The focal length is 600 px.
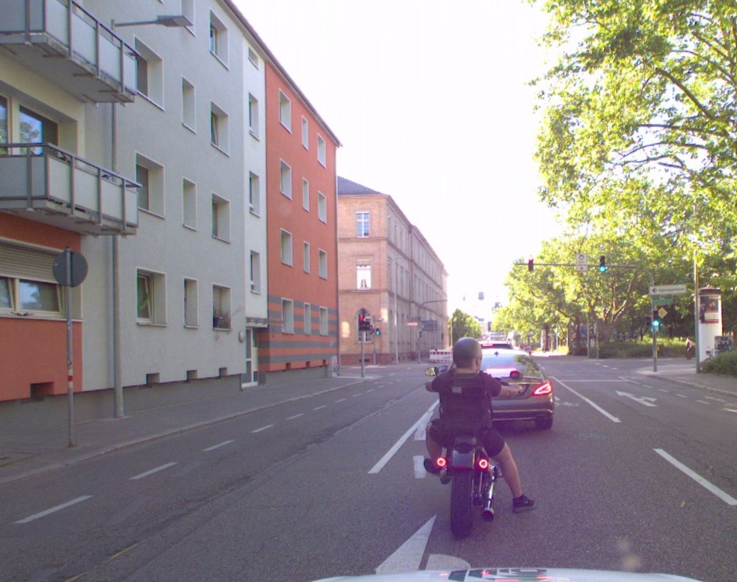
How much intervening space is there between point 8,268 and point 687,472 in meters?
12.0

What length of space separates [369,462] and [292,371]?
60.5 feet

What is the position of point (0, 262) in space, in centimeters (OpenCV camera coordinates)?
(-632, -42, 1237)

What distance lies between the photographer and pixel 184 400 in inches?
697

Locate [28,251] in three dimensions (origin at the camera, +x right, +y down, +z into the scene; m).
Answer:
(-6.17, -0.67, 12.99)

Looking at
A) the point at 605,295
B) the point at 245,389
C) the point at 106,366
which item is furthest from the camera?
the point at 605,295

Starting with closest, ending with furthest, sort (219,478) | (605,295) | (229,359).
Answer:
1. (219,478)
2. (229,359)
3. (605,295)

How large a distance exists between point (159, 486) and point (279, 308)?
17.1 meters

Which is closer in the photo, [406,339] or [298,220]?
[298,220]

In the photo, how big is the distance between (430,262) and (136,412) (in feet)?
209

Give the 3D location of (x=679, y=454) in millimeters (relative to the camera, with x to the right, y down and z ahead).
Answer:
(4148, 2152, 7247)

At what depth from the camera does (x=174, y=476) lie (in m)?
8.07

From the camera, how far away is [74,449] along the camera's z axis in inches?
414

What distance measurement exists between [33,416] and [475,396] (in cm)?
1051

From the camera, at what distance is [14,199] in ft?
37.8

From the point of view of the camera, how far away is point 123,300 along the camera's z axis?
49.7ft

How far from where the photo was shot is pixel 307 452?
9170 millimetres

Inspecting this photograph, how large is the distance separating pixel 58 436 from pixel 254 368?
1139cm

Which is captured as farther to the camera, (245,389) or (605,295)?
(605,295)

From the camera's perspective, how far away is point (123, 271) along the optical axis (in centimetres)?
1520

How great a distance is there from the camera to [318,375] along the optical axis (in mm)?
29452

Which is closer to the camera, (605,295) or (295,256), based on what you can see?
(295,256)

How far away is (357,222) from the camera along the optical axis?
50.8 meters
